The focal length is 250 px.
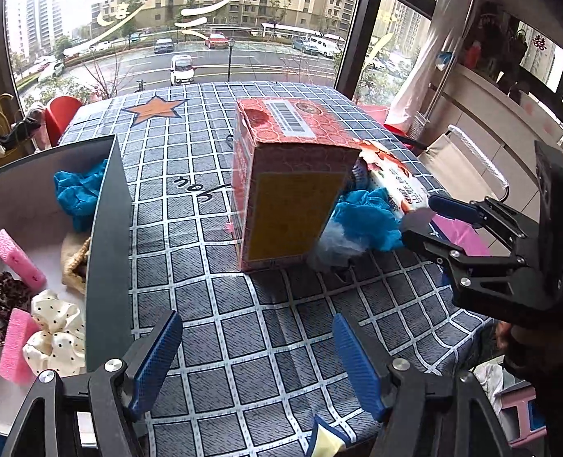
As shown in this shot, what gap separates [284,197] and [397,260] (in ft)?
0.663

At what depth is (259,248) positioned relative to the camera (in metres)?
0.225

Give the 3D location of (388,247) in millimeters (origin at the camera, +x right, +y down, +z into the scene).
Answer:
(110, 18, 242)

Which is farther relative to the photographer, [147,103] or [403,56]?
[403,56]

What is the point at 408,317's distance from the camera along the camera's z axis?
0.250m

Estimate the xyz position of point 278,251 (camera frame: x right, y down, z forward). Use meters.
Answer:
(-0.003, 0.022, 0.238)

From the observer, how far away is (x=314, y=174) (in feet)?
0.566

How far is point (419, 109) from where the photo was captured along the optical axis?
1238mm

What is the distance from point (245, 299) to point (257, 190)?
0.360 ft

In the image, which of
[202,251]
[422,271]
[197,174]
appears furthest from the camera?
[197,174]

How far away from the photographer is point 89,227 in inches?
8.54

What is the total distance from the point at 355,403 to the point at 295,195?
18.6 cm

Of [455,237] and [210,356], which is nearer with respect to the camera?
[210,356]

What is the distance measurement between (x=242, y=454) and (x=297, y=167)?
21.2 cm

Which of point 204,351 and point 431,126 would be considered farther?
point 431,126

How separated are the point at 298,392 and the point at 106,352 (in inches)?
6.12

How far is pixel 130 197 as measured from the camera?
27.8 centimetres

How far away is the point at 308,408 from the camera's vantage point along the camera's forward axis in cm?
17.3

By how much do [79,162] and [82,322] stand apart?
18.0cm

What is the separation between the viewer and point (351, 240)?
0.247 metres

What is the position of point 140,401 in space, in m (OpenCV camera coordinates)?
(-0.043, 0.054, 0.056)

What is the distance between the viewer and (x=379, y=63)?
1160 mm

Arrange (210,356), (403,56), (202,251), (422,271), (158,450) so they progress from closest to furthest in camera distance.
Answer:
(158,450), (210,356), (202,251), (422,271), (403,56)
